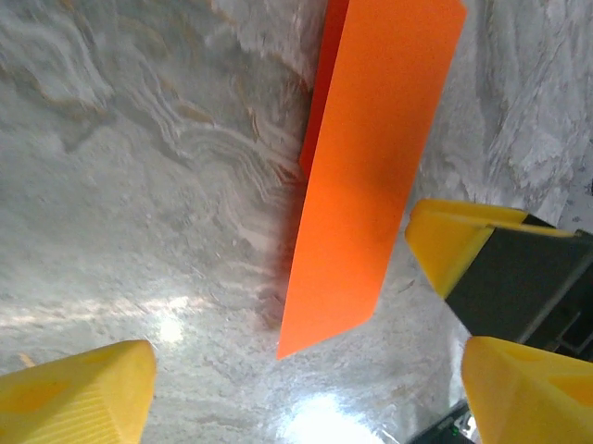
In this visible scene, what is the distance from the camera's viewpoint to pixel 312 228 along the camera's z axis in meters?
0.179

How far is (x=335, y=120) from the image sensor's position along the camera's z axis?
0.166 meters

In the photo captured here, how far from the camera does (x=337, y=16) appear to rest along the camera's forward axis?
152 mm

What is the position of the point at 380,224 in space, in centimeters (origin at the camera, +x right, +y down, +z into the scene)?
(4.7, 0.1, 21.7)

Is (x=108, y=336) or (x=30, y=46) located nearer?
(x=30, y=46)

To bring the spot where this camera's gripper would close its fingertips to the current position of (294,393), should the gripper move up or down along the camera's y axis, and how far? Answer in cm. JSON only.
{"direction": "down", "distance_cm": 7.2}

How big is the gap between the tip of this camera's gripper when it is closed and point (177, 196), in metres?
0.078

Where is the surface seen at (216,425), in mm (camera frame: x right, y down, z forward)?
(-44, 106, 188)

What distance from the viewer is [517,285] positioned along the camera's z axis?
13.8cm

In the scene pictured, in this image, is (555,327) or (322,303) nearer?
(555,327)

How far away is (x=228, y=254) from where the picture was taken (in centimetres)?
16.0

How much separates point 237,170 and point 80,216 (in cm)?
6.0

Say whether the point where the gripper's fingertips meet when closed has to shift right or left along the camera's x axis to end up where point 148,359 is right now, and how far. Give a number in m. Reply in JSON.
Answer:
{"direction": "left", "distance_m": 0.040}

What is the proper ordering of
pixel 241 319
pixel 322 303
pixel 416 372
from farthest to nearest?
pixel 416 372 > pixel 322 303 > pixel 241 319

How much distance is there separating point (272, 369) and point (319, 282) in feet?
0.189

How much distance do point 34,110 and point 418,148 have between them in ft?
0.615

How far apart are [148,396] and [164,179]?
0.072m

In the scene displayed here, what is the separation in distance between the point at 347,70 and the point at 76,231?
0.125 metres

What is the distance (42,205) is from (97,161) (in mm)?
21

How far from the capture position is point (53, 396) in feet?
0.214

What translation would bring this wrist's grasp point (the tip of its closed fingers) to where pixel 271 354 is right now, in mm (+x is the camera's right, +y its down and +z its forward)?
(-17, 38, 108)

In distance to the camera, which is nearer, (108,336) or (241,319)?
(108,336)

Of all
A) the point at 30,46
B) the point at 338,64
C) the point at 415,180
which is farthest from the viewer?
the point at 415,180

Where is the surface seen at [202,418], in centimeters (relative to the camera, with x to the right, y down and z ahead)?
(-4.9, 9.8, 17.9)

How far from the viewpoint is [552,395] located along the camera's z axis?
6.1cm

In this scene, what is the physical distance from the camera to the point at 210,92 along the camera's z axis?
0.133m

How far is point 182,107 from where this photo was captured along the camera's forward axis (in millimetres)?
127
